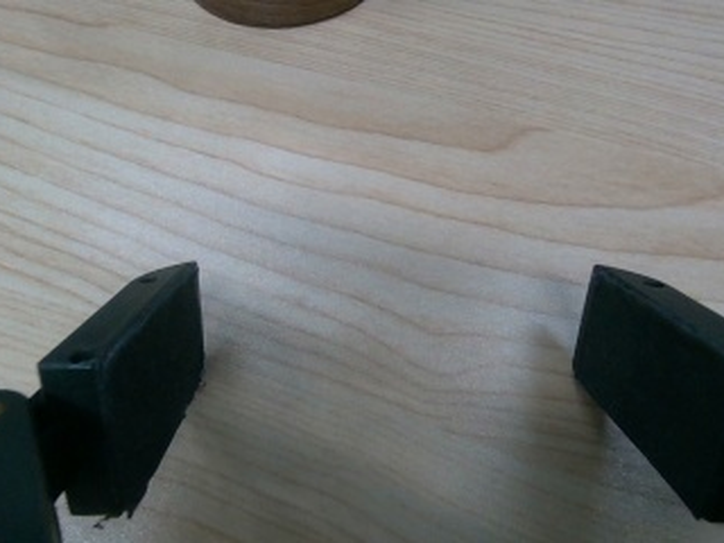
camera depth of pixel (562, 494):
0.092 m
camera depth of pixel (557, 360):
0.104 m
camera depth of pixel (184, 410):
0.087 m
